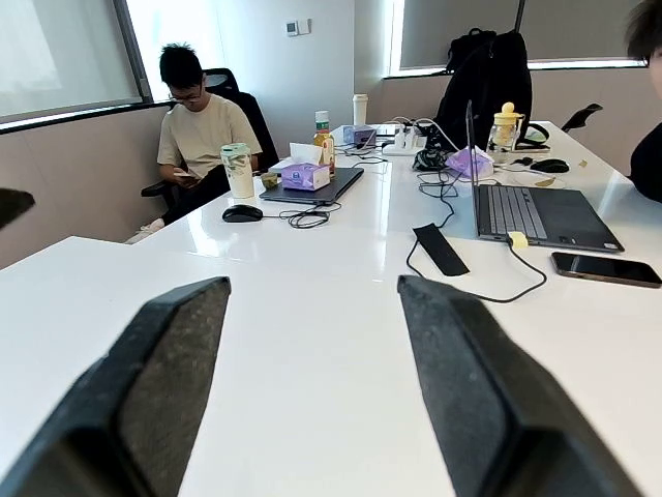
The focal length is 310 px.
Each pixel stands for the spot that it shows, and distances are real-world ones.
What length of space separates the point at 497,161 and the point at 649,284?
0.720 m

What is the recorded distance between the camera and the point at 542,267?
547 millimetres

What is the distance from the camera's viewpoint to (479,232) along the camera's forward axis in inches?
25.79

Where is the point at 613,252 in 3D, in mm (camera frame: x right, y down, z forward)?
(527, -26, 572)

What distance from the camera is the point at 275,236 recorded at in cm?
72.1

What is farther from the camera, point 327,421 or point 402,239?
point 402,239

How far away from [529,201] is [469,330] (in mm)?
862

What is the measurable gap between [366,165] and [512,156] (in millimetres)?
514

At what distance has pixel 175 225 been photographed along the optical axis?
2.640 ft

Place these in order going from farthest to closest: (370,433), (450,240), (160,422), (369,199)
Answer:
(369,199) > (450,240) > (370,433) > (160,422)

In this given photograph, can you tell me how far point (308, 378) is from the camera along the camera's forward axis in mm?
383

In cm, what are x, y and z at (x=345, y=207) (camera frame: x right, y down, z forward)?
(5.3, -15.5, 83.2)

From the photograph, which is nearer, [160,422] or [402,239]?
[160,422]

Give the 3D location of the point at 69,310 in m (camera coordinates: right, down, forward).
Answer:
(-0.435, 0.075, 0.534)

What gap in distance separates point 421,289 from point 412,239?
0.604 m

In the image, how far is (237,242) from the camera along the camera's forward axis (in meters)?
0.708

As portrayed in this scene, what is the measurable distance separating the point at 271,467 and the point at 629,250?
70.8 cm

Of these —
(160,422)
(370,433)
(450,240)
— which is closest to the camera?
(160,422)

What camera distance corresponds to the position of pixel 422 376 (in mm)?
83

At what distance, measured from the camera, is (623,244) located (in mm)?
591

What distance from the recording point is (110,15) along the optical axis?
54.13 inches

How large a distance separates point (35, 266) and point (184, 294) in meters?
0.833

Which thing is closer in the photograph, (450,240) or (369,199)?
(450,240)
